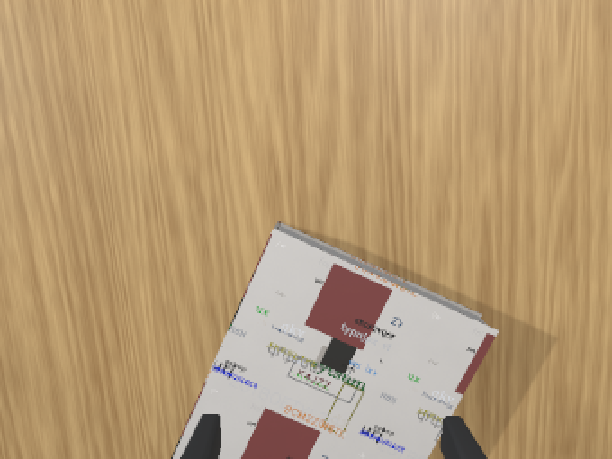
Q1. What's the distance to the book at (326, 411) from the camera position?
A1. 29.7 cm, roughly.

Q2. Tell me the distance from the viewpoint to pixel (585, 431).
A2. Maybe 32.6 cm.

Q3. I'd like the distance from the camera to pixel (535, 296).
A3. Maybe 31.5 cm.

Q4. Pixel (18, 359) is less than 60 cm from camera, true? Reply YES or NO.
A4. YES

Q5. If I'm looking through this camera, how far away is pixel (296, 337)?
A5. Depth: 29.1 cm.

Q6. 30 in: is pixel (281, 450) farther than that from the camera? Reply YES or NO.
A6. NO

